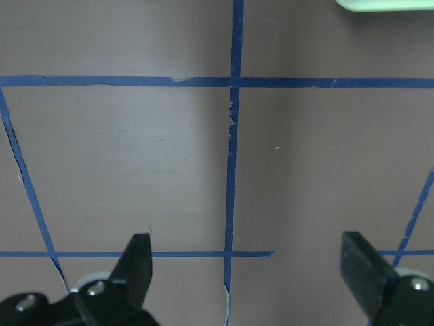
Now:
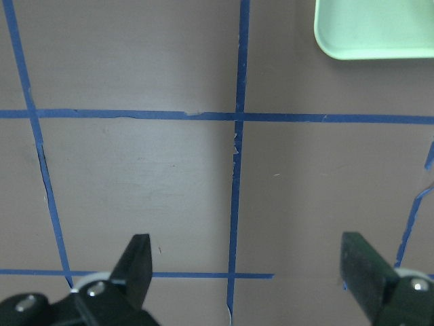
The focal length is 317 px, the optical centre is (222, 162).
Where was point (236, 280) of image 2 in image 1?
[233, 258]
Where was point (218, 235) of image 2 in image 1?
[213, 213]
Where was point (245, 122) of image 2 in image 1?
[241, 89]
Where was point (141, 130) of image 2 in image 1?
[121, 99]
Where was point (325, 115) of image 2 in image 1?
[334, 80]
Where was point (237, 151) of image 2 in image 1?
[232, 122]
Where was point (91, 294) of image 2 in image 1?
on the gripper
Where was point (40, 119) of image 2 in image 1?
[3, 88]
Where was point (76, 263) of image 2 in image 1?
[62, 244]
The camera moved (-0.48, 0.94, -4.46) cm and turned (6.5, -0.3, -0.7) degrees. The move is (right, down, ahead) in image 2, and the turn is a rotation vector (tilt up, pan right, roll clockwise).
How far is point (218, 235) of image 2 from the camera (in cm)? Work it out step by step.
Match in image 1: (213, 213)
Lens distortion: small
With the camera's turn undone = (213, 213) rotated by (-6.5, 0.3, 0.7) degrees = (214, 251)
Shift in y = 251 - 235 = 16 px
Pixels from centre = 251 - 162 = 89 px
Depth = (focal length · move down - pixels from centre · move ahead) / shift = (317 · 0.94 - 89 · (-4.46)) / 16 = (297.98 - (-396.94)) / 16 = 694.92 / 16 = 43.4 cm
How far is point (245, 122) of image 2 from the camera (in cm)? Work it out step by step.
Match in image 1: (241, 89)
Lens distortion: small
With the camera's turn undone = (241, 89) rotated by (-6.5, 0.3, 0.7) degrees = (243, 126)
Shift in y = 126 - 122 = 4 px, too small to triangulate
Estimated depth ≈ 37.0 cm
